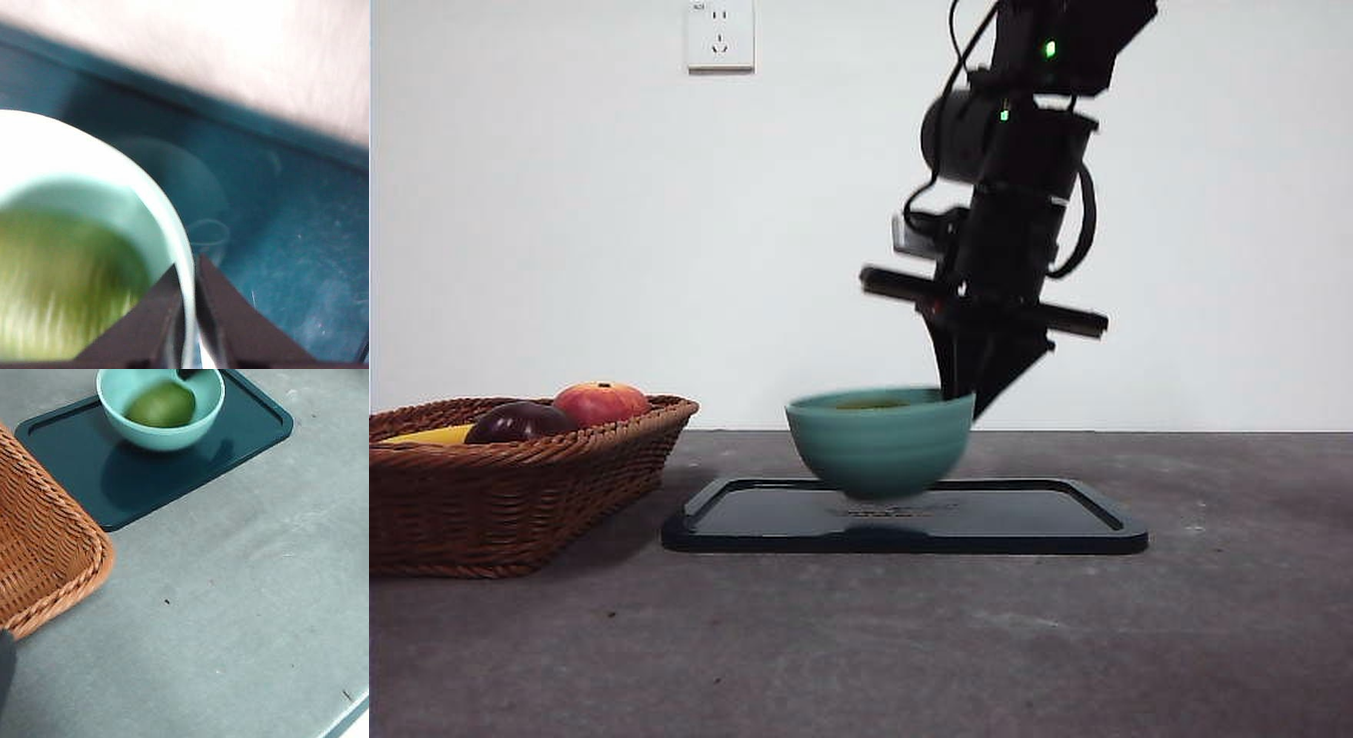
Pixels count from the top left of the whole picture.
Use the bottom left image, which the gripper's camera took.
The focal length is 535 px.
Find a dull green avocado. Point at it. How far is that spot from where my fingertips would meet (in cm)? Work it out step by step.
Where the fingertips would meet: pixel (220, 641), depth ≈ 12.3 cm
Dull green avocado: pixel (161, 406), depth ≈ 52.6 cm
Ahead = object depth - fingertip depth = 52.6 - 12.3 = 40.3 cm
Right of the fingertips ≈ -5.4 cm
Down from the fingertips ≈ -13.4 cm
Distance = √(ahead² + right² + down²) = √(40.3² + (-5.4)² + (-13.4)²) = 42.8 cm
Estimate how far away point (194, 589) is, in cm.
45.3
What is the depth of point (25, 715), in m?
0.37
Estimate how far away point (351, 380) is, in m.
0.68
